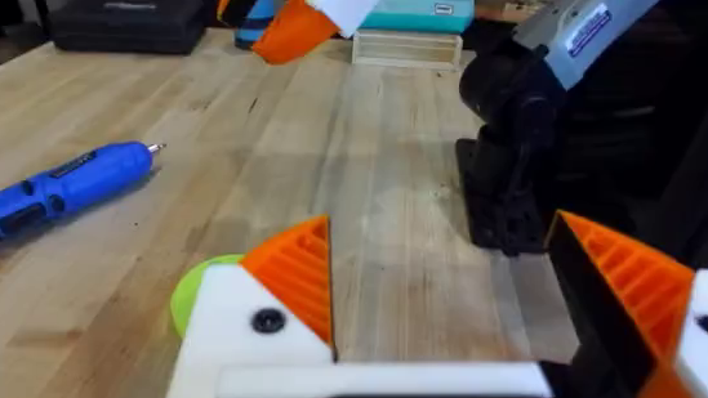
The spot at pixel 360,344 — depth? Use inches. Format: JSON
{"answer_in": 13.2}
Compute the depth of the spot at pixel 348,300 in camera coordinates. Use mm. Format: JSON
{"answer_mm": 370}
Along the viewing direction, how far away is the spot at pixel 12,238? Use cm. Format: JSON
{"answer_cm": 39.8}
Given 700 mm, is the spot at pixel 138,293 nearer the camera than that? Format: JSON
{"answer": true}
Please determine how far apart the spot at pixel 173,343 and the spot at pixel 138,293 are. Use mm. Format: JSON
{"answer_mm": 61}
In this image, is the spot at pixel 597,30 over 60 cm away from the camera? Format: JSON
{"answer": false}
